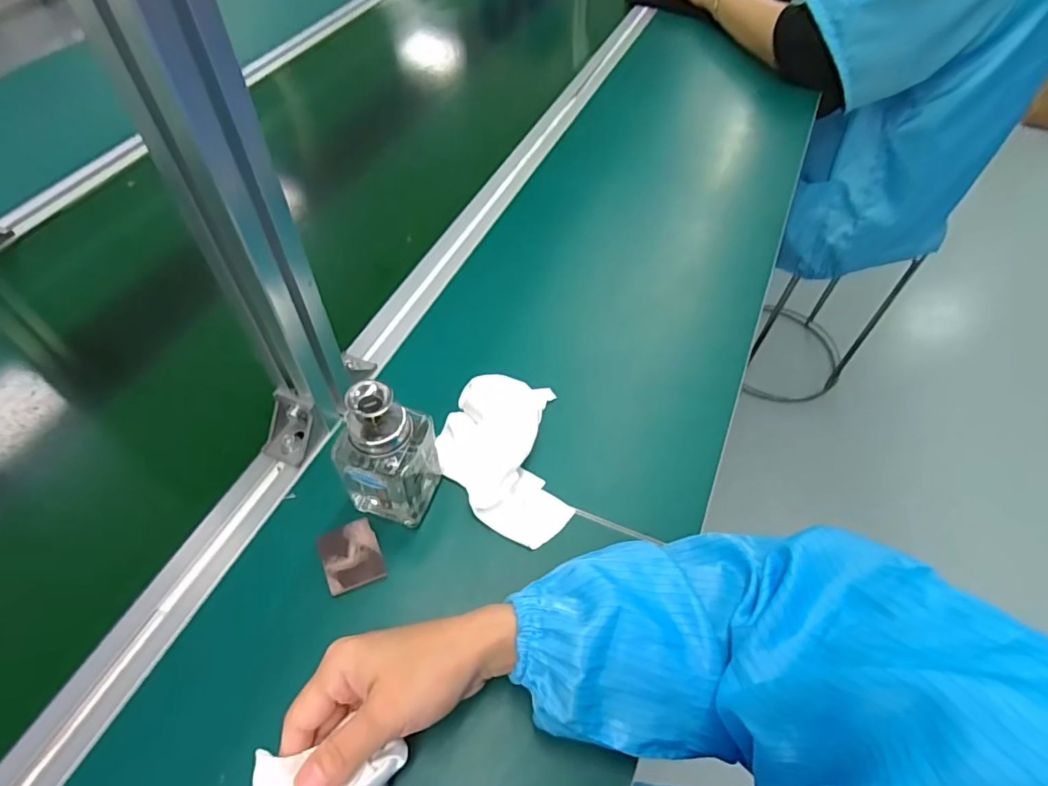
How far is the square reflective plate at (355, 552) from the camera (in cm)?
38.1
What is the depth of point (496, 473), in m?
0.40
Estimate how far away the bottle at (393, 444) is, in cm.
36.3
